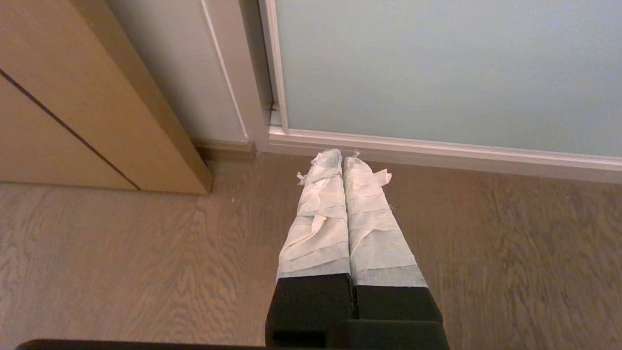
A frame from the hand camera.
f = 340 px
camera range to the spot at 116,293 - 27.0 inches.
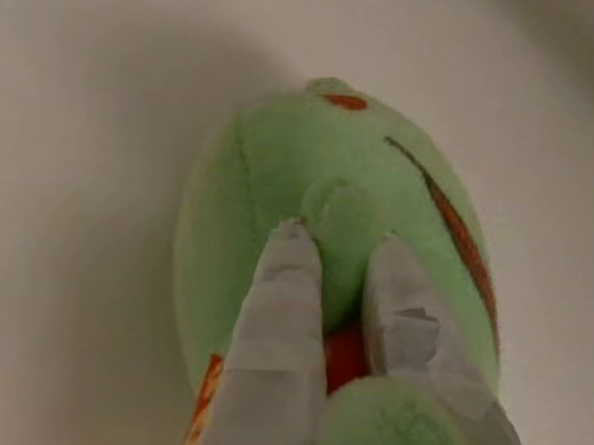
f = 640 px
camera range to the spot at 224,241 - 6.2 inches.
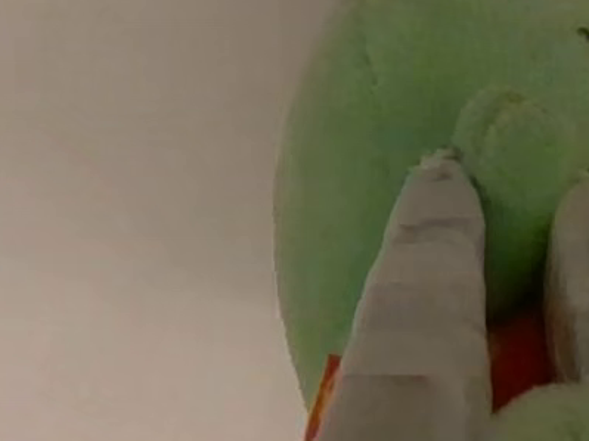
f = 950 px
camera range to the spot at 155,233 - 11.3 inches.
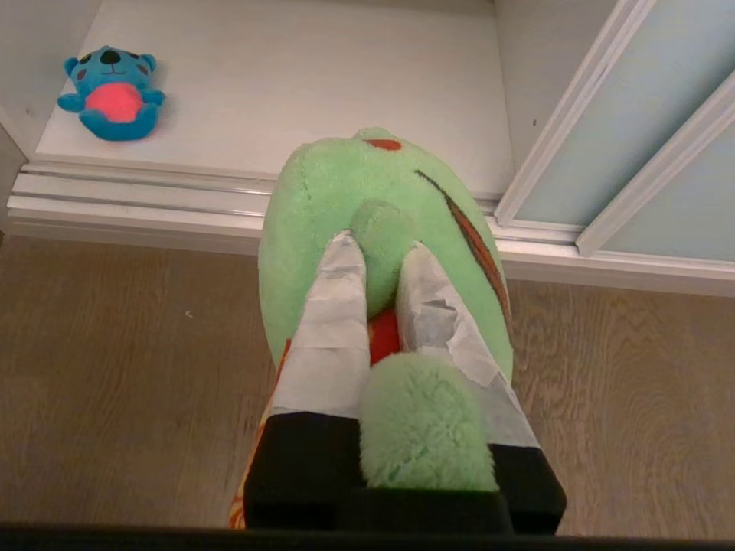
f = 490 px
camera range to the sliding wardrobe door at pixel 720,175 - 24.5 inches.
